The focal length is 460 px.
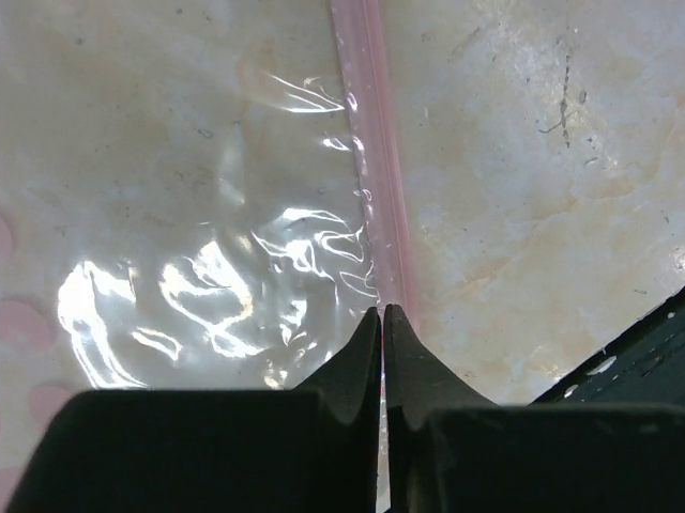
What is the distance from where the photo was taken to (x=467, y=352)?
0.644ft

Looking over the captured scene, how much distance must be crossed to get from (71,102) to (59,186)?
32mm

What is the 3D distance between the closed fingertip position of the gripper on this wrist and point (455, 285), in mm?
51

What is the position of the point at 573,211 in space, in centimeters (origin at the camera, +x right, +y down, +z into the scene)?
(9.1, -1.8, 17.5)

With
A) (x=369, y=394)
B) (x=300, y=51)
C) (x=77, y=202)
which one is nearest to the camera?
(x=369, y=394)

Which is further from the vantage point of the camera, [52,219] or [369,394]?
[52,219]

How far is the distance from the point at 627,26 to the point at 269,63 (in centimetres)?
12.8

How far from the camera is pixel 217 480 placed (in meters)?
0.031

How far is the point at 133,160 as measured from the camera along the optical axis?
177mm

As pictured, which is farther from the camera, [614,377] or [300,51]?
[614,377]

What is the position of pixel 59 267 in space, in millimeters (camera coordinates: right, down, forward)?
(-111, 4, 192)

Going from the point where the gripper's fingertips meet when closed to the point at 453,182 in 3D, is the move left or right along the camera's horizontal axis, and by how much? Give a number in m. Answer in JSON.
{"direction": "right", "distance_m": 0.029}

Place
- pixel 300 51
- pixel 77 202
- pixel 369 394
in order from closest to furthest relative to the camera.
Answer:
1. pixel 369 394
2. pixel 300 51
3. pixel 77 202

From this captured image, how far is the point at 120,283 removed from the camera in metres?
0.193

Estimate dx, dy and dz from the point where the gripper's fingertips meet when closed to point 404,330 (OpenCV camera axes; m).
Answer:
(0.002, 0.000, -0.029)

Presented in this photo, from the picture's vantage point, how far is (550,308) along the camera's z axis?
18.8cm

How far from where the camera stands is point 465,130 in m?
0.168

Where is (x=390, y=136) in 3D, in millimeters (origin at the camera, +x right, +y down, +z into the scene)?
(18, -44, 170)

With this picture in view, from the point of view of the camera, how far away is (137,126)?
0.569 ft

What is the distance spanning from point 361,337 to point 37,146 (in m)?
0.144

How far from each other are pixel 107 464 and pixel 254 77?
0.509 feet

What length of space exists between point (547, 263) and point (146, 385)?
178mm

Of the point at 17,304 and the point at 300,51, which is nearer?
the point at 300,51

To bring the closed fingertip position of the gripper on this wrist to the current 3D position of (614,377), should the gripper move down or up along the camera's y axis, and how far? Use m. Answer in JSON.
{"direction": "down", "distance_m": 0.035}

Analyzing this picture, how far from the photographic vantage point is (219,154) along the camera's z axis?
0.175 meters

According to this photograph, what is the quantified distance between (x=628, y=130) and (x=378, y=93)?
9.6 centimetres

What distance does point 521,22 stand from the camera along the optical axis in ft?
0.510
